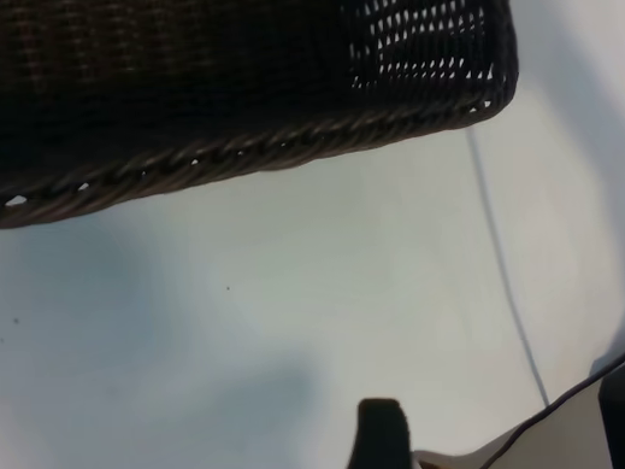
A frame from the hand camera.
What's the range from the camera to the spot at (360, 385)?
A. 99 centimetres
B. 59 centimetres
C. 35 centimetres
C

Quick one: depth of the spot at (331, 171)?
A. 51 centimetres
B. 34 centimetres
B

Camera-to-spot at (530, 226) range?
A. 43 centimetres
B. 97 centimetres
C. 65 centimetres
A

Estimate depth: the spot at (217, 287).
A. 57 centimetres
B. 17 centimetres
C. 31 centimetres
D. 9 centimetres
C

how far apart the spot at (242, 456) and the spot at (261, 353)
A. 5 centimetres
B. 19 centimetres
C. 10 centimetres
A

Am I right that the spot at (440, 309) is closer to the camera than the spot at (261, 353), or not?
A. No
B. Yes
A

